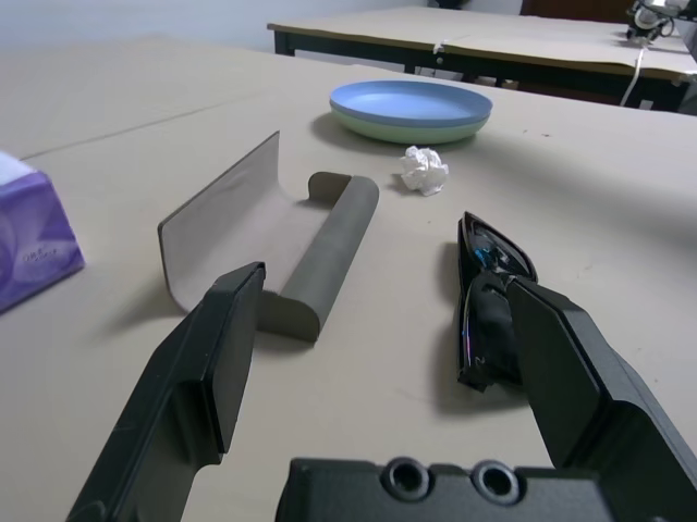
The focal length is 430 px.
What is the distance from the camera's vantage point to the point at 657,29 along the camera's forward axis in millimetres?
1086

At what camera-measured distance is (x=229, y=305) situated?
3.87 inches

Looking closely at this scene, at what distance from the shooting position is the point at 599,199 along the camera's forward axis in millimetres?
384

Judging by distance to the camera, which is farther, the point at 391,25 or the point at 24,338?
the point at 391,25

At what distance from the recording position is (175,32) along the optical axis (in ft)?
3.757

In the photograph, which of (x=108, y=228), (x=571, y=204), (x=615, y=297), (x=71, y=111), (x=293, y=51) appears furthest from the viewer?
(x=293, y=51)

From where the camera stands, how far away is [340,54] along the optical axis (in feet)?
3.958

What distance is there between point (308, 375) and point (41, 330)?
14.7cm

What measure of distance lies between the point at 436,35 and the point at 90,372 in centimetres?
125.7

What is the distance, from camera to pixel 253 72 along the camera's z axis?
2.482 feet

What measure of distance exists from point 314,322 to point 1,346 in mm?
160

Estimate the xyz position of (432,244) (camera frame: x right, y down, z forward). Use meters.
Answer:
(0.062, -0.015, 0.314)

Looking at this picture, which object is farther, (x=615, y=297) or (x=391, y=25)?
(x=391, y=25)

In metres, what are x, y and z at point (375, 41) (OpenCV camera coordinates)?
(0.073, -0.592, 1.132)

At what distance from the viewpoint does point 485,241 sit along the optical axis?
0.928 ft

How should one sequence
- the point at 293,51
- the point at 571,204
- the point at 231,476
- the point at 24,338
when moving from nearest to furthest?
the point at 231,476 < the point at 24,338 < the point at 571,204 < the point at 293,51

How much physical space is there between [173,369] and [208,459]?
2.4cm

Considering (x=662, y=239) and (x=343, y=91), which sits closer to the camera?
(x=662, y=239)

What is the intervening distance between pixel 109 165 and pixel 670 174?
0.561 meters

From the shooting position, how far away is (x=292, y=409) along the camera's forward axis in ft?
0.640

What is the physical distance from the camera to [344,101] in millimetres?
544

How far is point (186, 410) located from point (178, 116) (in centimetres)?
54.3

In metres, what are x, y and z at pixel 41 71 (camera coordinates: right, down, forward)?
(-0.513, -0.325, 0.714)
